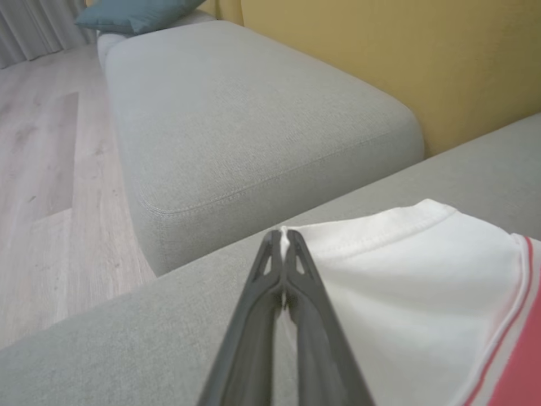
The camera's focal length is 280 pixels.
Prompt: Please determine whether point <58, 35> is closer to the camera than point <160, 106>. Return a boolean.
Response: False

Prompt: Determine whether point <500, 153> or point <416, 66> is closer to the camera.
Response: Point <500, 153>

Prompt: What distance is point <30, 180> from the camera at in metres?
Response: About 1.095 meters

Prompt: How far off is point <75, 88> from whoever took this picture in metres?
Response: About 1.834 meters

